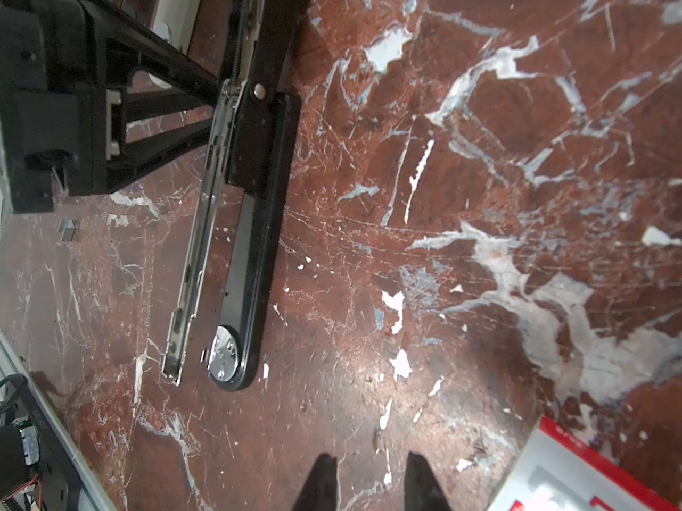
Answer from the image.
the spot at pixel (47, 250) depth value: 400 mm
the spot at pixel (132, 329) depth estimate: 286 mm
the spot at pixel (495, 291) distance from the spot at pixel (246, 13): 157 mm
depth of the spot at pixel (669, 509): 91 mm
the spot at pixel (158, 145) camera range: 182 mm
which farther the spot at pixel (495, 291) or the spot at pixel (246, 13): the spot at pixel (246, 13)
